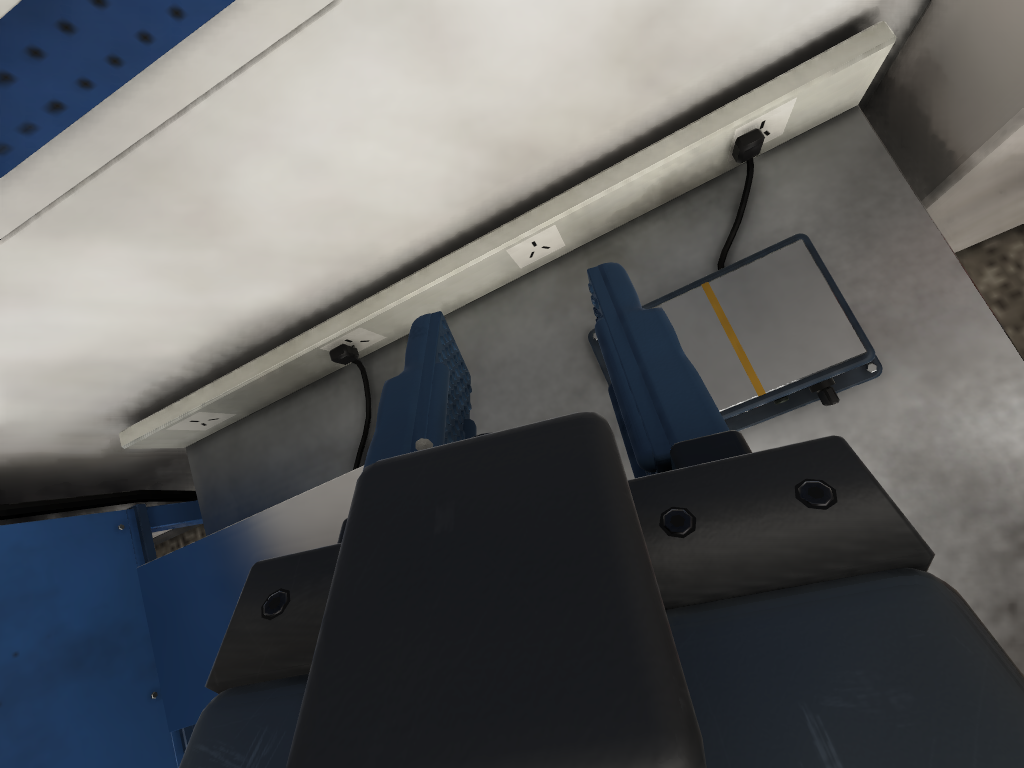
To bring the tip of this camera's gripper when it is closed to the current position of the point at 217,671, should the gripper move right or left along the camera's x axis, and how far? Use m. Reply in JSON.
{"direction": "left", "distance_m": 0.046}

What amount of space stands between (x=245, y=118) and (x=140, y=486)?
3.661 feet

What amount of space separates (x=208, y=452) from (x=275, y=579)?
0.932 meters

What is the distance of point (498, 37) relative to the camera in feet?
1.310

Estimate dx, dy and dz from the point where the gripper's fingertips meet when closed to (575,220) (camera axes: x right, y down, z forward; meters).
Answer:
(0.077, -0.191, 0.471)

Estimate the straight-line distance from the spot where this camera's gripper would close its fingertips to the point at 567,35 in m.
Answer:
0.389

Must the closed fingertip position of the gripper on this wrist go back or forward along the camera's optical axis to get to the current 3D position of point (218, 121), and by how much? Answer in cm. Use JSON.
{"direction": "forward", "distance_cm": 22.0}

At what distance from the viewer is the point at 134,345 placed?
0.613m

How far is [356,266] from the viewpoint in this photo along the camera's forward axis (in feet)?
2.074

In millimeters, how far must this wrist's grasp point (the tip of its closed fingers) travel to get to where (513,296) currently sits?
584

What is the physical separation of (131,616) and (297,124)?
81.9 cm

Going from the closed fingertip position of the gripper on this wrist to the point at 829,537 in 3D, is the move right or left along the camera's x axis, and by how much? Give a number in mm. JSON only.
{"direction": "right", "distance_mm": 34}

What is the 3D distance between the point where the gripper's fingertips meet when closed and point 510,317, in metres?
0.576

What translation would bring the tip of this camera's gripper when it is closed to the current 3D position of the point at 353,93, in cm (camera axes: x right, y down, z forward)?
(-13.2, -21.7, 24.1)

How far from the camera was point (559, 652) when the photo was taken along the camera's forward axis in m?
0.037

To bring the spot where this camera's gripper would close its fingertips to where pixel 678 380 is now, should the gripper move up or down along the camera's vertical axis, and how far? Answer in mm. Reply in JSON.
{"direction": "down", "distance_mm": 18}

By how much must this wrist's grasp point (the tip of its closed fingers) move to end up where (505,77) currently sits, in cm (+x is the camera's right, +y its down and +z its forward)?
(-1.0, -25.6, 28.2)

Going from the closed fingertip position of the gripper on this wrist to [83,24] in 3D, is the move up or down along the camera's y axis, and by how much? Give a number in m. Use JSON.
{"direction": "up", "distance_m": 0.179}

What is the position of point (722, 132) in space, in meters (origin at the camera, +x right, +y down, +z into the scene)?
(0.242, -0.289, 0.564)

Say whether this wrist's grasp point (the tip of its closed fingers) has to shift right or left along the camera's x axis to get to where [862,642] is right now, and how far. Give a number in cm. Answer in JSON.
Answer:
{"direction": "right", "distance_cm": 3.2}
